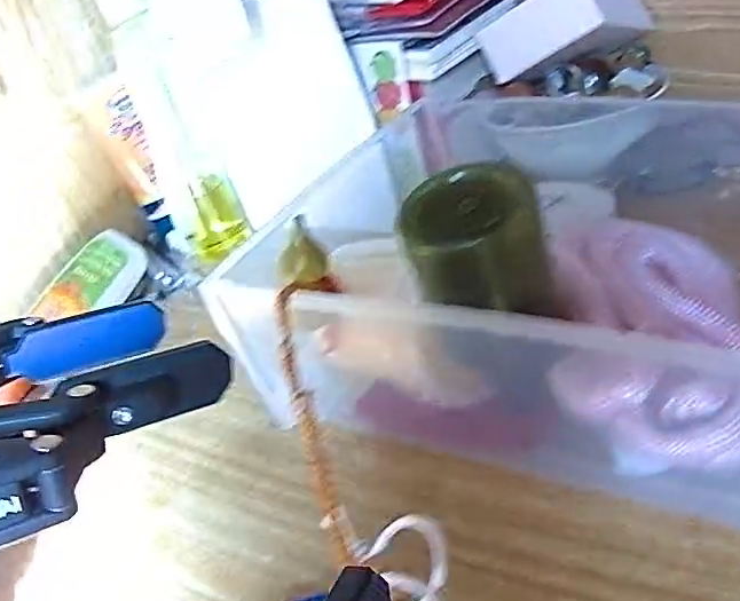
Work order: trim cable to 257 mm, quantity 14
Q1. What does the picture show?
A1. A clear plastic bin holding a green cylinder and a pink coiled item sits on a wooden surface, with bottles, boxes and gripper jaws around it.

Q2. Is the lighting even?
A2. No, the left side is overexposed

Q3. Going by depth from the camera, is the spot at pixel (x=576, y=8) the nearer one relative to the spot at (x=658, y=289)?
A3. no

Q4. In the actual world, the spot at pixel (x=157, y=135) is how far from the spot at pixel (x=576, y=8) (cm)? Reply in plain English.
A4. Just about 25.7 cm.

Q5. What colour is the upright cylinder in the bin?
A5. Dark olive green

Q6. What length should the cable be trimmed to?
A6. 257 mm

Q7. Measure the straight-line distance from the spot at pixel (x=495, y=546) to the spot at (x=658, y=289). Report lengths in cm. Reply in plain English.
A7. Looks like 10.3 cm.

